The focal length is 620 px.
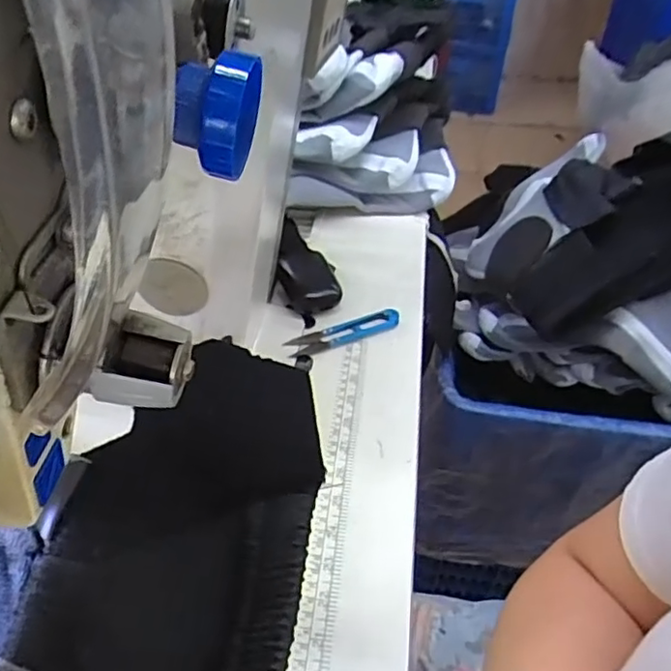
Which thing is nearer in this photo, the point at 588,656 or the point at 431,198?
the point at 588,656

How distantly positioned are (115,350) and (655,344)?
0.74 m

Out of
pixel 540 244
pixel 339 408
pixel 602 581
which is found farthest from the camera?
pixel 540 244

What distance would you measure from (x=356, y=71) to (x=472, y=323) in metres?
0.37

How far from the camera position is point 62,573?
226 millimetres

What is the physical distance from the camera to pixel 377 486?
19.24 inches

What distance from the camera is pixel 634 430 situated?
2.565 feet

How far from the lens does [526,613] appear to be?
1.180 ft

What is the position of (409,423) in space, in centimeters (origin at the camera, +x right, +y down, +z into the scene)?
(6.4, 7.5, 53.2)

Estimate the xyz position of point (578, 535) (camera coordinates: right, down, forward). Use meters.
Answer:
(0.157, 0.129, 0.399)

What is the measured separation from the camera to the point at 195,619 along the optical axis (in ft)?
0.81

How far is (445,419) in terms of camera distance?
0.84 meters

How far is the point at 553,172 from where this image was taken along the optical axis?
0.88 meters

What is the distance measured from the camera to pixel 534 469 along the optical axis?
0.87 m

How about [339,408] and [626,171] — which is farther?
[626,171]

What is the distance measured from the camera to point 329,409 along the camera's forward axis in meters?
0.55

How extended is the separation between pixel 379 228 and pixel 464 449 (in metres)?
0.33

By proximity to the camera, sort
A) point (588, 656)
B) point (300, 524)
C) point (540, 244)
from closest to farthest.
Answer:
point (300, 524) < point (588, 656) < point (540, 244)

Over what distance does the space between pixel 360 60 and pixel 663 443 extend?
24.91 inches

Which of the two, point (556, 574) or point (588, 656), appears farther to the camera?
point (556, 574)

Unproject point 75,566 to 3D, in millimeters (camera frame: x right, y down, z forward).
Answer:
(-97, 86, 230)

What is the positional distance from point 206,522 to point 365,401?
0.31m

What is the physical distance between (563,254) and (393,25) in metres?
0.43
